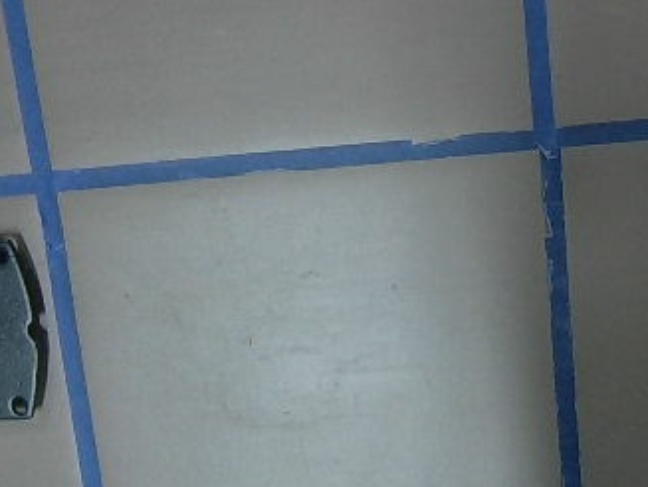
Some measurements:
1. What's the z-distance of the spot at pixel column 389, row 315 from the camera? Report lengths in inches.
Approx. 17.4in
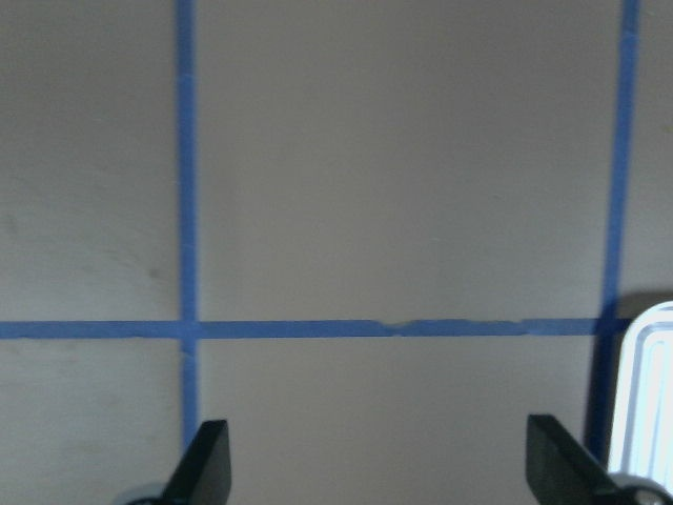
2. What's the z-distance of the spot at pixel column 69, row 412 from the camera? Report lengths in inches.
Approx. 10.9in
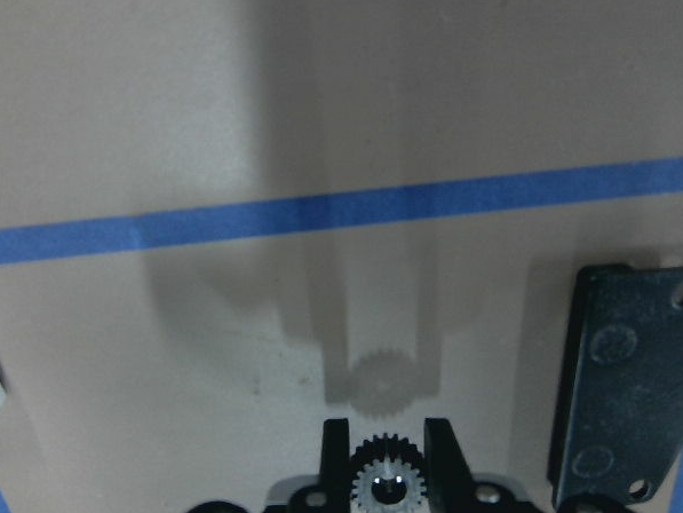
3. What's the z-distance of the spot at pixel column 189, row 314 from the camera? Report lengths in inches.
Approx. 6.0in
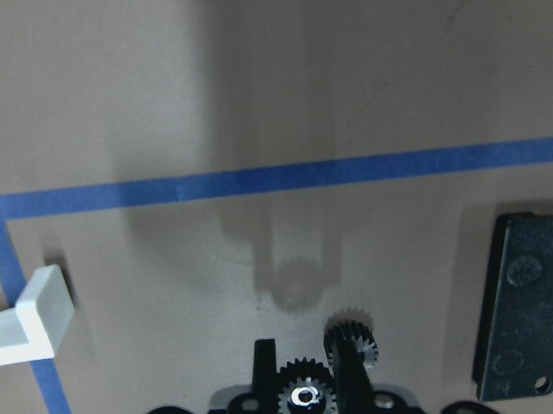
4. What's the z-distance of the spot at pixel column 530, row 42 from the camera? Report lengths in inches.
Approx. 5.9in
